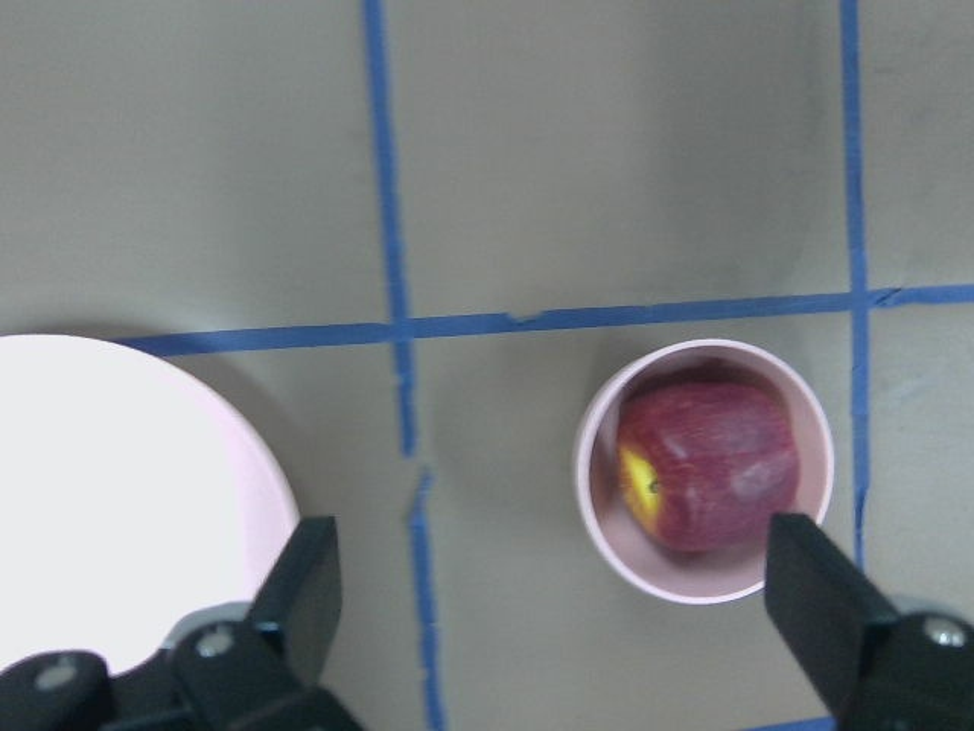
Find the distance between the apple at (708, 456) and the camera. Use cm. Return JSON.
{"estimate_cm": 30.1}

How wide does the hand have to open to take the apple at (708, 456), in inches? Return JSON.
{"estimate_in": 3.0}

